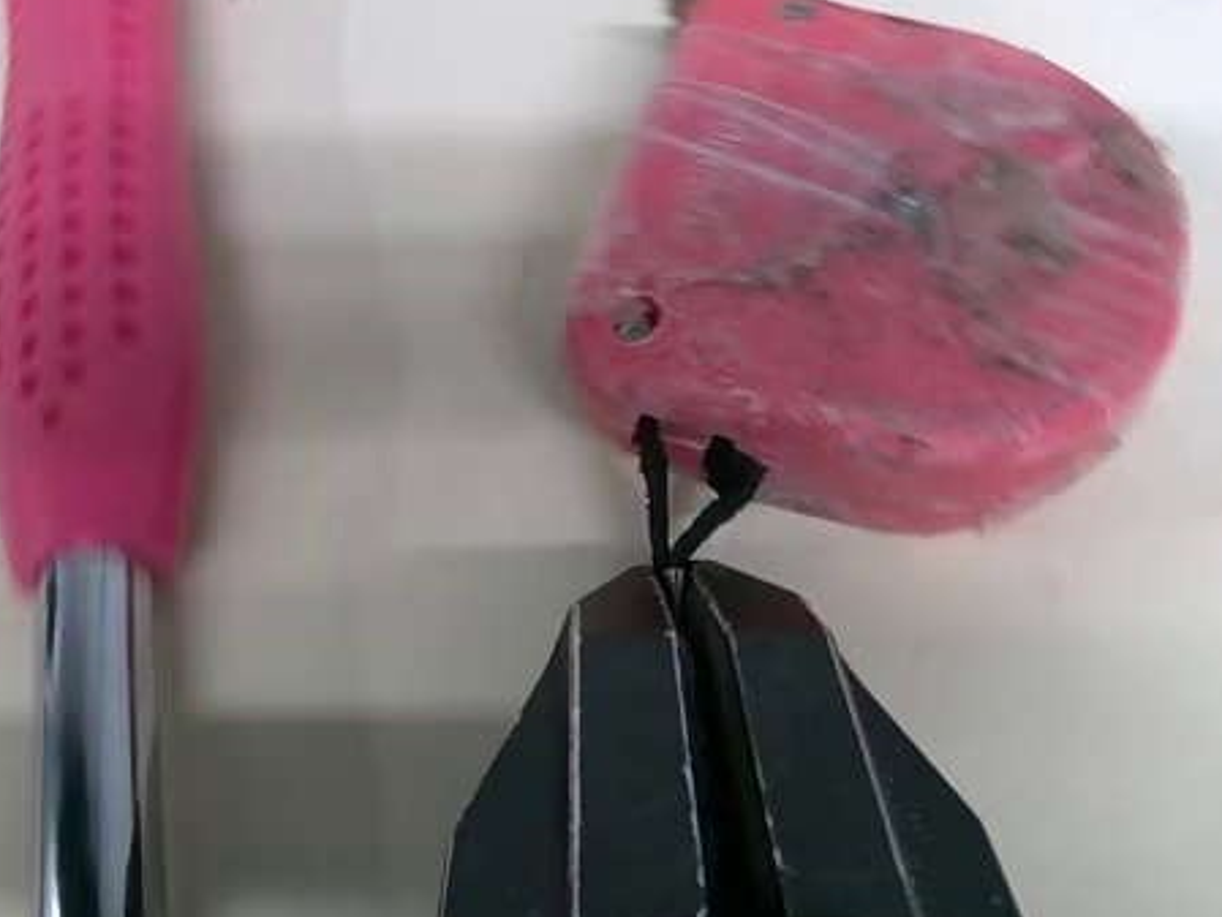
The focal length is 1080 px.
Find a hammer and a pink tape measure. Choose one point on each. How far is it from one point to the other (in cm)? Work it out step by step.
Hammer: pixel (93, 297), depth ≈ 10.8 cm
Pink tape measure: pixel (894, 297), depth ≈ 9.7 cm
Gap across the image ≈ 7.7 cm
Depth gap = 10.8 - 9.7 = 1.1 cm
Straight-line distance = sqrt(gap across the image^2 + depth gap^2) = sqrt(7.7^2 + 1.1^2) = 7.8 cm
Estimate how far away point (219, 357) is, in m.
0.112
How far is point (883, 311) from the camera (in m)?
0.096
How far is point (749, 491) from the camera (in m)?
0.097
